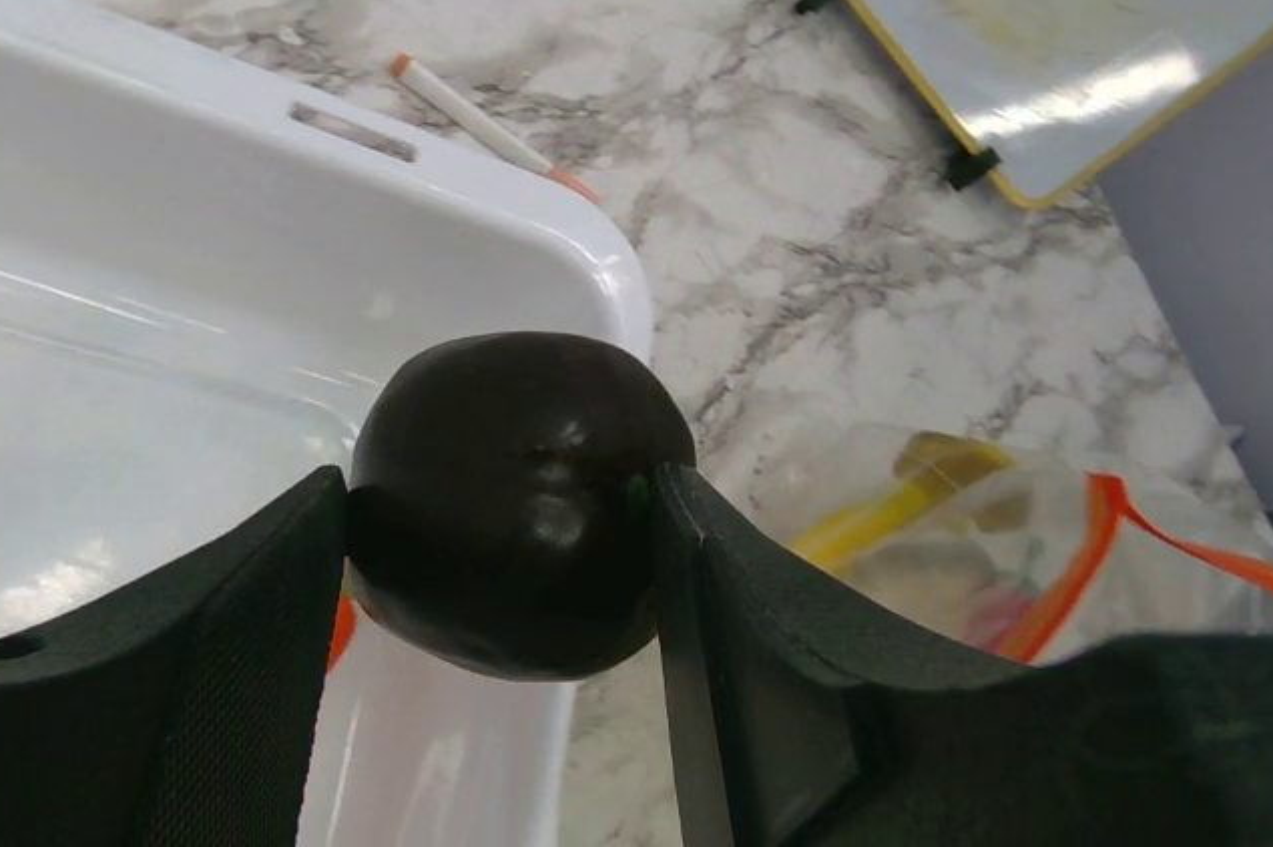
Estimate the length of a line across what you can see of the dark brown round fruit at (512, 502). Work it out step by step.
Physical size ≈ 6.0 cm
Opposite edges: (475, 671), (551, 334)
Size in pixels = √((551 − 475)² + (671 − 334)²) = 345 px
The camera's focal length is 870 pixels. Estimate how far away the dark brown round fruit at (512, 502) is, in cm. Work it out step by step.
Depth = focal length × physical size ÷ size in pixels = 870 × 6.0 ÷ 345 = 15.1 cm
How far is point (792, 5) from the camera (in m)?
0.545
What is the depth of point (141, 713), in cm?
6.8
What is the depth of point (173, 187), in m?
0.280
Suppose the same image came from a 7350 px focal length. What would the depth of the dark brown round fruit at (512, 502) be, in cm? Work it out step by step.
Depth = focal length × physical size ÷ size in pixels = 7350 × 6.0 ÷ 345 = 127.8 cm
